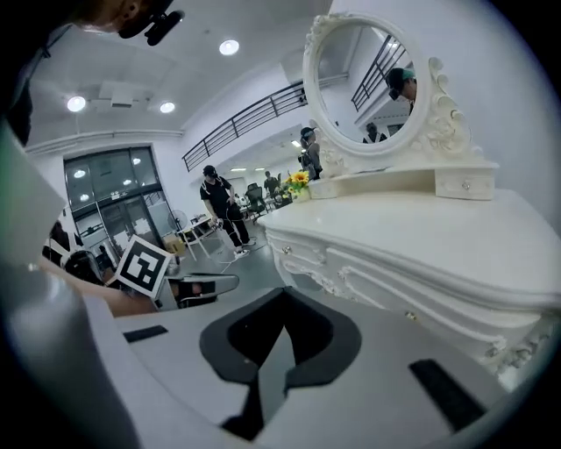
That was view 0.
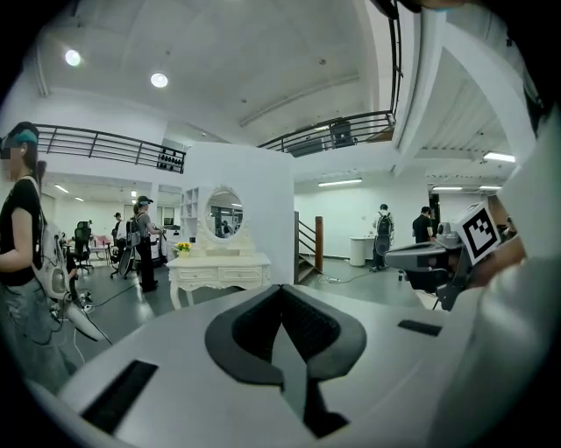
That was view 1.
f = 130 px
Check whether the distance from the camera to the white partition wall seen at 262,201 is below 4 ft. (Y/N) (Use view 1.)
N
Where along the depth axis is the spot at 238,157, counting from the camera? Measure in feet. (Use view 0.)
It's roughly 14.6 ft from the lens.
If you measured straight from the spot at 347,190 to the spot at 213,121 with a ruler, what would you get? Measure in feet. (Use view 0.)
About 18.6 ft, straight-line.
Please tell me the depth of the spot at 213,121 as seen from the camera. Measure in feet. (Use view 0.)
Close to 12.7 ft.
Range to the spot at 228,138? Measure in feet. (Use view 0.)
It's 13.2 ft away.
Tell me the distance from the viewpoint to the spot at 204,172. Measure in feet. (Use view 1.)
Depth: 8.4 ft.
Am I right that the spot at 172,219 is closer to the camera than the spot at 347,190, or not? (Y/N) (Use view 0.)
N
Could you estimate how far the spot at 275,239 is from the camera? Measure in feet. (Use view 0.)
Around 1.8 ft.
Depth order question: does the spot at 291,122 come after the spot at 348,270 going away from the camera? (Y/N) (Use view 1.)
Y
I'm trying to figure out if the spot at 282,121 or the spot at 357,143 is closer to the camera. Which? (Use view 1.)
It's the spot at 357,143.
